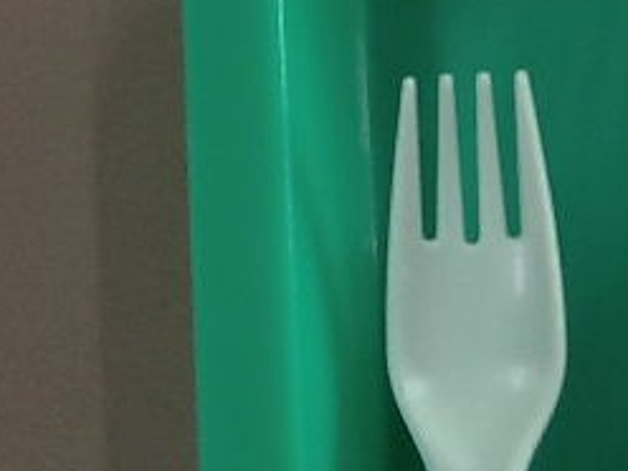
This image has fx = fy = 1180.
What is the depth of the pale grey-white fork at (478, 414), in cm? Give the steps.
Physical size ≈ 2.0 cm
Endpoints: (406, 418), (553, 410)
Size in pixels = √((553 - 406)² + (418 - 410)²) = 147 px
Distance = focal length · physical size / size in pixels = 1180 · 2.0 / 147 = 16.1 cm
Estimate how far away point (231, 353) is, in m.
0.160
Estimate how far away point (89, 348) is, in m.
0.191
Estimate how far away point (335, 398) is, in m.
0.169
